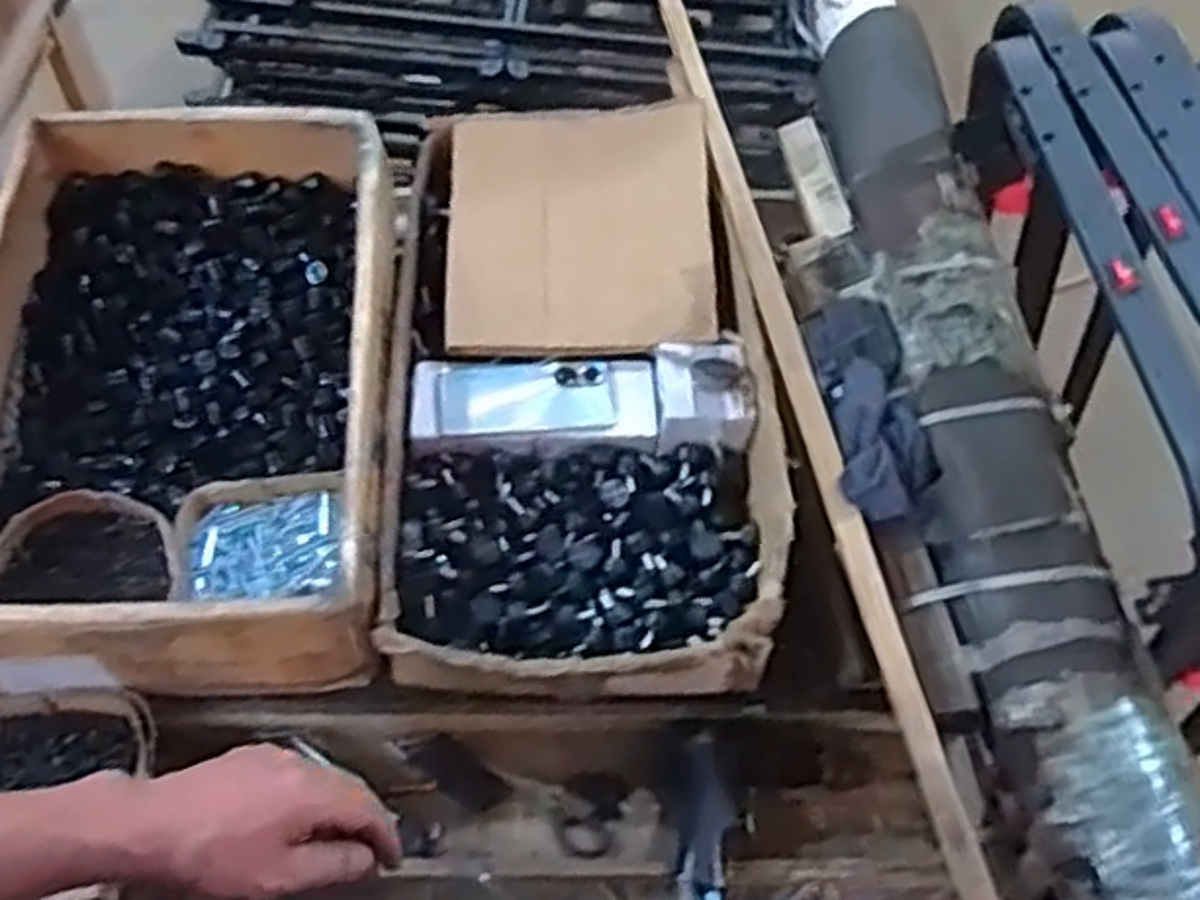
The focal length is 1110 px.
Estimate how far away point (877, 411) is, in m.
0.896
